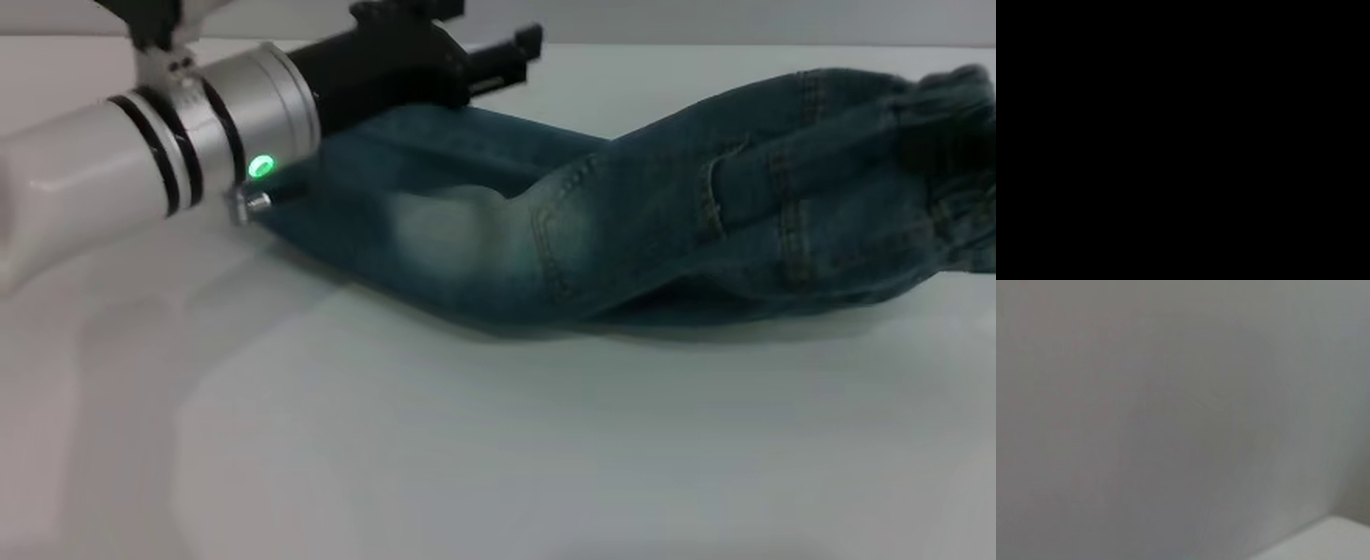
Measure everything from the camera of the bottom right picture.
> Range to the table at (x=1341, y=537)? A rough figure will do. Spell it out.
Sixty centimetres
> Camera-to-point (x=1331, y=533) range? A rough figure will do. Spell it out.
Sixty-one centimetres
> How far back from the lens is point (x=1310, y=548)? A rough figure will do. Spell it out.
Fifty-six centimetres
